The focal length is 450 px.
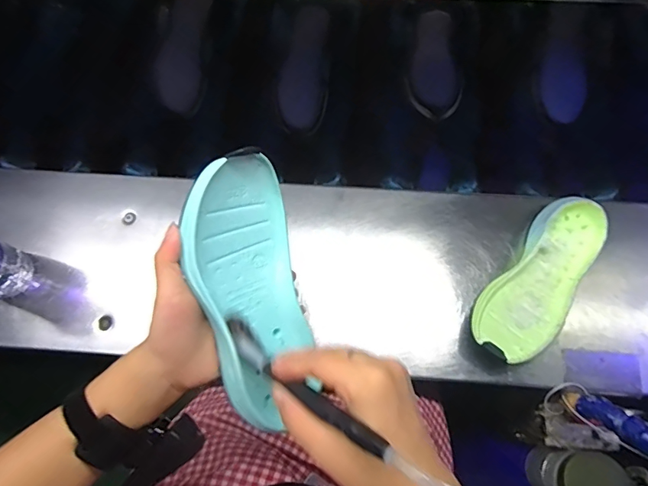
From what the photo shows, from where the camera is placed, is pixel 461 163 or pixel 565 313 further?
pixel 461 163

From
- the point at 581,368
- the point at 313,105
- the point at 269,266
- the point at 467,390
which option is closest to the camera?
the point at 269,266

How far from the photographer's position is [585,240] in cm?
54.8

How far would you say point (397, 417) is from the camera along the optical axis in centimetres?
24.7

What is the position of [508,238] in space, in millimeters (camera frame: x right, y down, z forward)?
(235, -5, 576)

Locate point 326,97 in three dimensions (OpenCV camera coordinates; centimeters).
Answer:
(0.4, -21.8, 67.6)

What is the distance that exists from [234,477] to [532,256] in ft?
1.334

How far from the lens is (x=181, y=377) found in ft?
1.111

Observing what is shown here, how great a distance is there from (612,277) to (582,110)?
10.92 inches

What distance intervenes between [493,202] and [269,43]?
16.19 inches

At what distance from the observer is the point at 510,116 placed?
0.681 m

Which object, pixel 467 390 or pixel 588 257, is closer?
pixel 588 257

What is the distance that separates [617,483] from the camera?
524mm

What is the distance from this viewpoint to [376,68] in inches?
26.37

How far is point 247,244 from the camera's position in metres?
0.365

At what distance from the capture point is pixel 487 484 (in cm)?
86.5

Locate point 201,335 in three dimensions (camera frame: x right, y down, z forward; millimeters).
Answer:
(-94, 70, 345)

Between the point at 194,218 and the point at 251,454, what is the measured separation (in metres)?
0.279

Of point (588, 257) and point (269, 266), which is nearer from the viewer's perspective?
point (269, 266)

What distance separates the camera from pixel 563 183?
2.139 feet

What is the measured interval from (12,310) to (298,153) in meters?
0.438

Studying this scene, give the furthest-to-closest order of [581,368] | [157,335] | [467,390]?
[467,390] → [581,368] → [157,335]

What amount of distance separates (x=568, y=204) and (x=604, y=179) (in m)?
0.155
